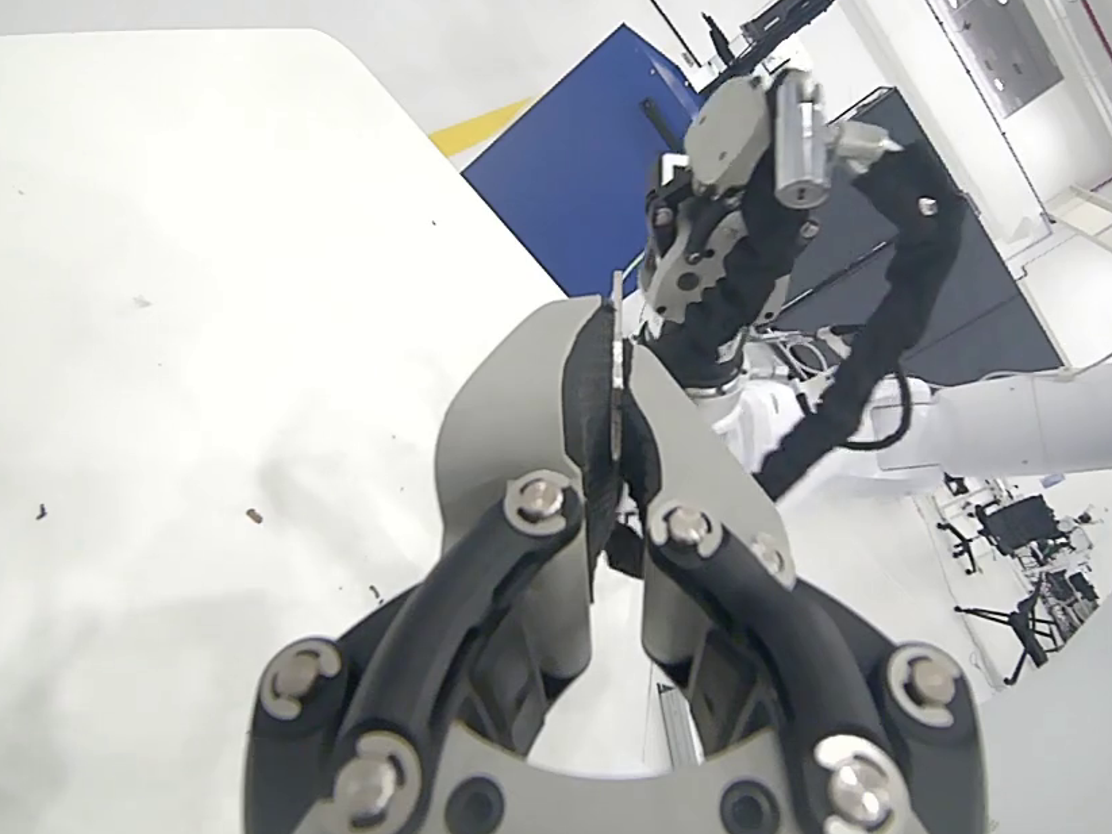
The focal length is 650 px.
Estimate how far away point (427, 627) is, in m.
0.075
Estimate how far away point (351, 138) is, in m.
0.625
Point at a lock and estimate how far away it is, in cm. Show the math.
Pixel: (796, 150)
Endpoints: (801, 70), (805, 209)
Span in the image = √((805 − 801)² + (209 − 70)²) = 139 px
Real span ≈ 5.6 cm
Distance = focal length × real span / span in the image = 650 × 5.6 / 139 = 26.2 cm
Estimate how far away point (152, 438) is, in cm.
31.4
